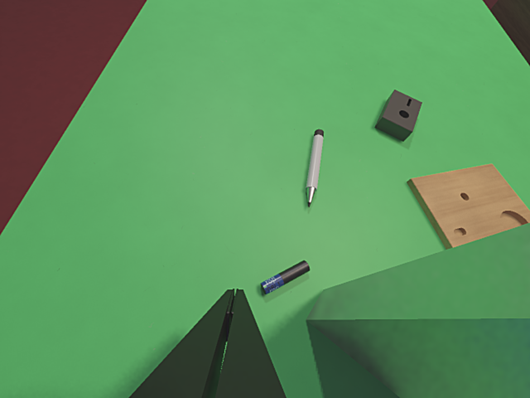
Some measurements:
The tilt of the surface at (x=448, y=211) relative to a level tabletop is 0 deg.
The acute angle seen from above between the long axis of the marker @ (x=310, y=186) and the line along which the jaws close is 78 deg.
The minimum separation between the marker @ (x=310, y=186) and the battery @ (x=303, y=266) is 53mm.
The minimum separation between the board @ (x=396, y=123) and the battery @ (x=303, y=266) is 209mm.
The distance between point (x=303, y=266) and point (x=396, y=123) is 218mm.
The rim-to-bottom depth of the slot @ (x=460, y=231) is 5mm.
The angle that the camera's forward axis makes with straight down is 28 deg.
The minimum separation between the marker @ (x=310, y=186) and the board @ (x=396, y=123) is 79mm.
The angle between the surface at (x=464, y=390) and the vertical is 0 deg.
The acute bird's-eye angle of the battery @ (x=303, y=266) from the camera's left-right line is 27 deg.
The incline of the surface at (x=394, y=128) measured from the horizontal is 89 deg.
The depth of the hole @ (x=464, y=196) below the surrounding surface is 6mm.
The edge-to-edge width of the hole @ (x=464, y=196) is 10mm.
